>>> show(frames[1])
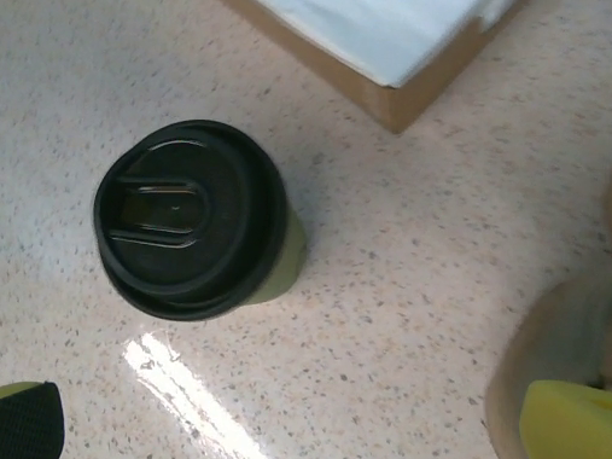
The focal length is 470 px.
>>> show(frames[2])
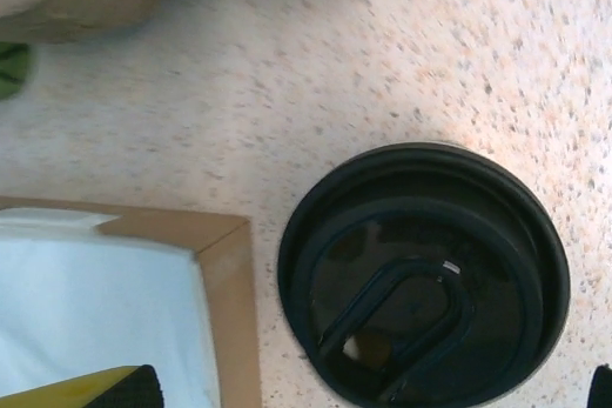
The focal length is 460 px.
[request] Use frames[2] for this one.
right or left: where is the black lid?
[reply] right
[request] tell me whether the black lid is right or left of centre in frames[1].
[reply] left
